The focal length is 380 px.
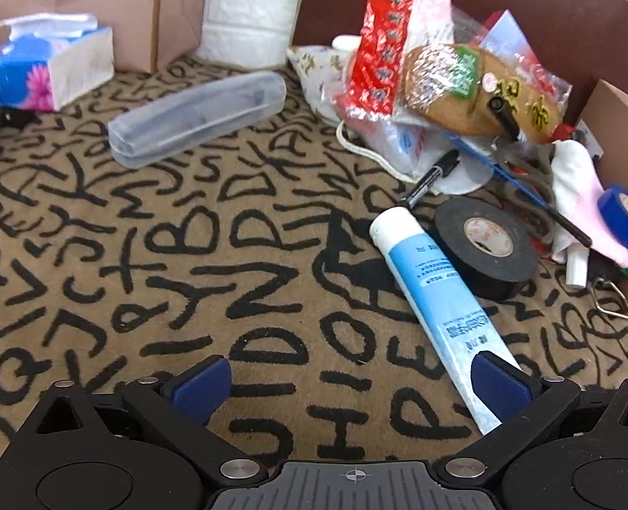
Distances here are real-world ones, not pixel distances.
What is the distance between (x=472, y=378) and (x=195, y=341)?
0.400 feet

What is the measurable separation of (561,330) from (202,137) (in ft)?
0.957

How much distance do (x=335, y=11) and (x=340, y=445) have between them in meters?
0.426

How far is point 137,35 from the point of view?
1.060 ft

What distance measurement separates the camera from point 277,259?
213mm

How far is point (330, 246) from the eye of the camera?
0.742 feet

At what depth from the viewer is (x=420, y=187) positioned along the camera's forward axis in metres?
0.268

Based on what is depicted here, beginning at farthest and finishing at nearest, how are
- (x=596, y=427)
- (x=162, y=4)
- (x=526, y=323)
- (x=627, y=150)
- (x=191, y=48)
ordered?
(x=191, y=48), (x=162, y=4), (x=627, y=150), (x=526, y=323), (x=596, y=427)

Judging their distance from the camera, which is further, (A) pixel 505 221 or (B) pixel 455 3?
(B) pixel 455 3

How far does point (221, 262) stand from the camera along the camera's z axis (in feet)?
0.674

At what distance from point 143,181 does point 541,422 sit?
256mm

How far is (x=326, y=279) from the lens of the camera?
0.687 feet

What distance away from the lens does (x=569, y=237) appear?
0.774ft

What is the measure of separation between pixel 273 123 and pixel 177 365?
0.735ft

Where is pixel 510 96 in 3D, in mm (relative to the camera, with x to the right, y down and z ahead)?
(169, -142, 285)

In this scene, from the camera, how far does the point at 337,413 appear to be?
156 mm

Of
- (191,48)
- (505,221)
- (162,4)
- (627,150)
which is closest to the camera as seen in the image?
(505,221)

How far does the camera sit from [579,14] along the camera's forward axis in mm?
296

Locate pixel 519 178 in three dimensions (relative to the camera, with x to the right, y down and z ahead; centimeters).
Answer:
(16.2, -6.2, 26.8)

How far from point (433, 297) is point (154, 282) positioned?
0.146 m

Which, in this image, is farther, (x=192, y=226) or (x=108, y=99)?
(x=108, y=99)

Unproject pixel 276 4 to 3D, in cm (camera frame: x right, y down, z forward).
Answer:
(-5.3, -30.5, 39.4)

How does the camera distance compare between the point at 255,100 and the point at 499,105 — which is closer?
the point at 499,105
